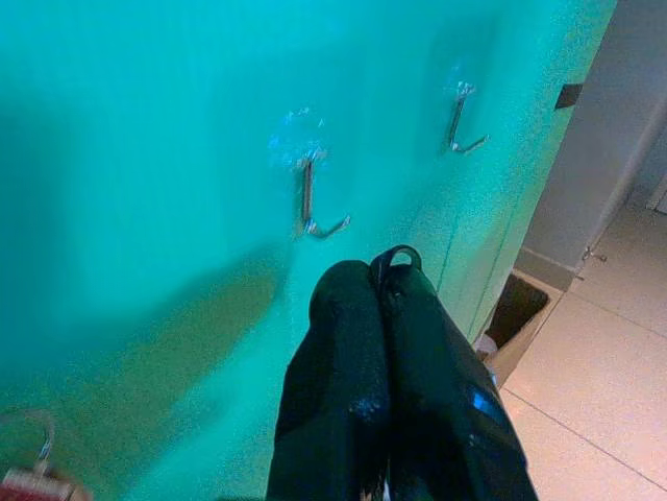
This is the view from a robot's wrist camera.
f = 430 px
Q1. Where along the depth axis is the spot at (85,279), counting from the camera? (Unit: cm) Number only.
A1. 8.3

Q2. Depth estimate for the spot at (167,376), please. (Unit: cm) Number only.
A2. 11.3

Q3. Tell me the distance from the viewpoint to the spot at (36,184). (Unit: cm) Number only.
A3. 6.9

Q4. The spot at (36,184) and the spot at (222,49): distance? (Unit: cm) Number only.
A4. 4.2

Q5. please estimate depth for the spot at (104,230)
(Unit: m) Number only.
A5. 0.081

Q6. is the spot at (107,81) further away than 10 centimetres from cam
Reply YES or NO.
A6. NO

